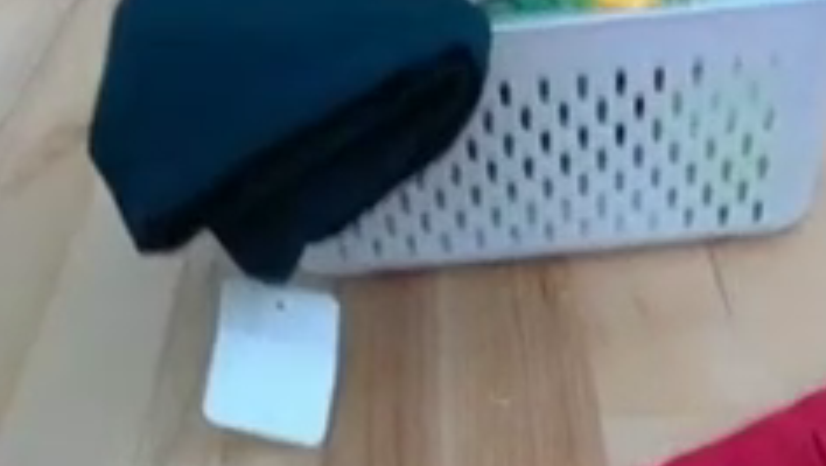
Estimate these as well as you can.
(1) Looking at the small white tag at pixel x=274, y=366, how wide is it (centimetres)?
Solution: 3.6 centimetres
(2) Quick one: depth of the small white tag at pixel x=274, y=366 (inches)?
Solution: 12.8 inches
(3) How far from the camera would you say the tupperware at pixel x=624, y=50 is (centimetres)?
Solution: 31.6 centimetres
